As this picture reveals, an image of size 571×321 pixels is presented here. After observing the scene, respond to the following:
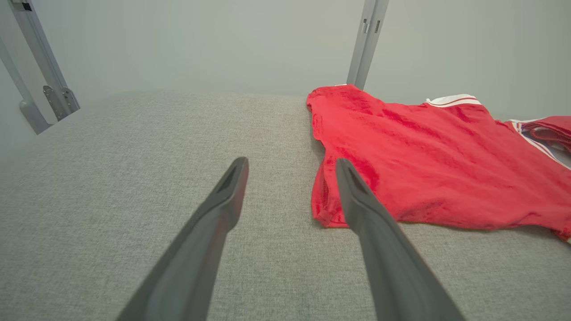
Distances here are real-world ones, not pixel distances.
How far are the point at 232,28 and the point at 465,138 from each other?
63.9cm

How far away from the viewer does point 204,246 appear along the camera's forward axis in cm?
6.5

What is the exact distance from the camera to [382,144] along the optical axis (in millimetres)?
301

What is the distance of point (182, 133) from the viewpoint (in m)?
0.30

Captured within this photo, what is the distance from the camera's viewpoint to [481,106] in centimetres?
40.6

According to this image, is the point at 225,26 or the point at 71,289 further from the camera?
the point at 225,26

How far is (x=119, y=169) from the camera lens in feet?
0.78

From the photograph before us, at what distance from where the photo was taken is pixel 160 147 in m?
0.27

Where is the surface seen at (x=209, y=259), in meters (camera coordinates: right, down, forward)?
(-0.023, 0.033, 0.066)

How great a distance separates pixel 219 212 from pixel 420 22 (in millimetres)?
841

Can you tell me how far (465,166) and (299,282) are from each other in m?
0.25

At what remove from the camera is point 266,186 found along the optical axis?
23.0cm

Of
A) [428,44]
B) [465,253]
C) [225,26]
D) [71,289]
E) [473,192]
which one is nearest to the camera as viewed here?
[71,289]

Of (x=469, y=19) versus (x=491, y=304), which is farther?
(x=469, y=19)

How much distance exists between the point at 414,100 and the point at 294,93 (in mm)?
448

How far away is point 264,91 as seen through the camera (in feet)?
2.48

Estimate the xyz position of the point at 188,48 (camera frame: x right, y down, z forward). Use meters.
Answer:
(-0.299, -0.328, 0.664)

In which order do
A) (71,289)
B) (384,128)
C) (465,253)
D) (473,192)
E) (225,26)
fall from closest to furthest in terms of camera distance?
(71,289) → (465,253) → (473,192) → (384,128) → (225,26)

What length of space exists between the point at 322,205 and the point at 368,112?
9.29 inches

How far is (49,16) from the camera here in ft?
1.92

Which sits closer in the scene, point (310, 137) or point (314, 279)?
point (314, 279)

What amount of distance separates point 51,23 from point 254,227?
90.3 centimetres

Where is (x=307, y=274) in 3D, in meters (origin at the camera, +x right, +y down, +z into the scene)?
(0.017, 0.095, 0.169)
